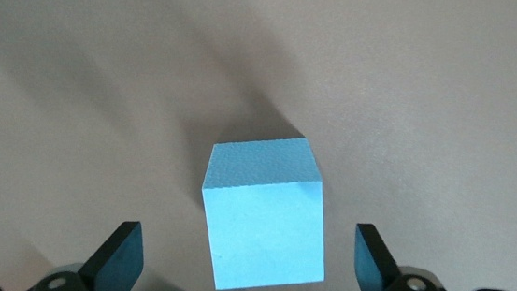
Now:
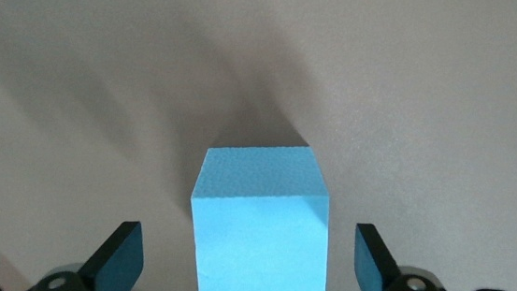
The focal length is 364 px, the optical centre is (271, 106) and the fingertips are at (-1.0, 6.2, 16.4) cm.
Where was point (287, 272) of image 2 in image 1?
[289, 249]
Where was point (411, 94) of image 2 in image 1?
[395, 85]
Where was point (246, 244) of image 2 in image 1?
[252, 226]
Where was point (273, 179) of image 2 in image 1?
[273, 168]
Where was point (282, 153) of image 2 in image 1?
[281, 145]
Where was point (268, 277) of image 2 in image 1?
[273, 254]
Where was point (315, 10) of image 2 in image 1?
[303, 15]
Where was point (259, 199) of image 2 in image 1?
[261, 187]
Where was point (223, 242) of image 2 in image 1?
[232, 226]
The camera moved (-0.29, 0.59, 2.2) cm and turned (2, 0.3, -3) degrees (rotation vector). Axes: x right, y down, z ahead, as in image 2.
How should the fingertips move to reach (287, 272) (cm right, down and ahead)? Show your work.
Match in image 1: (289, 249)
Lens distortion: small
With the camera's turn undone = (289, 249) rotated by (-2, -0.3, 3) degrees = (279, 265)
Disparity in x = 279 − 287 = -8 px, too small to triangulate
Depth ≈ 16.4 cm
Right of the camera = (x − centre x) × depth ÷ focal length = (287 − 271) × 16.4 ÷ 364 = 0.7 cm
Down from the camera = (y − centre y) × depth ÷ focal length = (272 − 106) × 16.4 ÷ 364 = 7.5 cm
Offset = (right, down, depth) − fingertips = (0.7, 7.5, 16.4) − (-1.0, 6.2, 16.4) = (1.7, 1.3, 0.0) cm
Between the fingers? maybe
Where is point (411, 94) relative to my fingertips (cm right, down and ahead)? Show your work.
Match in image 1: (395, 85)
Lens distortion: small
With the camera's turn undone = (395, 85) rotated by (-2, -0.3, 3) degrees = (393, 104)
Disparity in x = 393 − 411 = -18 px
Pixels from centre = 393 − 271 = 122 px
Depth = (focal length × move right − pixels from centre × move ahead) ÷ disparity = (364 × (-0.29) − 122 × 2.2) ÷ (-18) = (-105.56 − 268.4) ÷ (-18) = -373.96 ÷ (-18) = 20.8 cm
Right of the camera = (x − centre x) × depth ÷ focal length = (411 − 271) × 20.8 ÷ 364 = 8.0 cm
Down from the camera = (y − centre y) × depth ÷ focal length = (94 − 106) × 20.8 ÷ 364 = -0.7 cm
Offset = (right, down, depth) − fingertips = (8.0, -0.7, 20.8) − (-1.0, 6.2, 16.4) = (9.0, -6.9, 4.4) cm
Between the fingers? no
